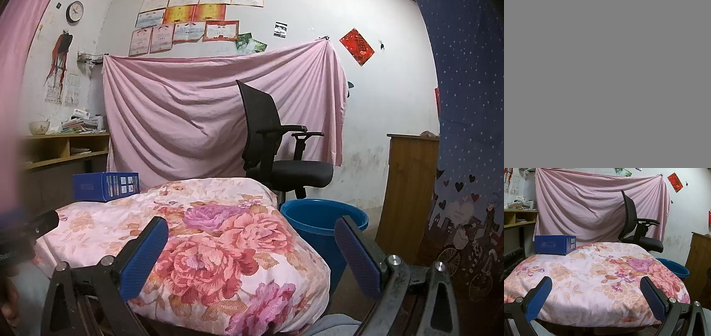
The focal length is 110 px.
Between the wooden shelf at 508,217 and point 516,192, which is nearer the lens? The wooden shelf at 508,217.
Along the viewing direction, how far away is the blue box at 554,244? 35.9 centimeters.
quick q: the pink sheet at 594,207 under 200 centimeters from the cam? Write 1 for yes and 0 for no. 1
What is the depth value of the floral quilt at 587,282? 25.1 centimeters.
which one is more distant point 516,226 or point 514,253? Point 514,253.
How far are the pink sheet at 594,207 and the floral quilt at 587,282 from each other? 114.4 centimeters.
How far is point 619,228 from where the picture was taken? 133.3 centimeters.
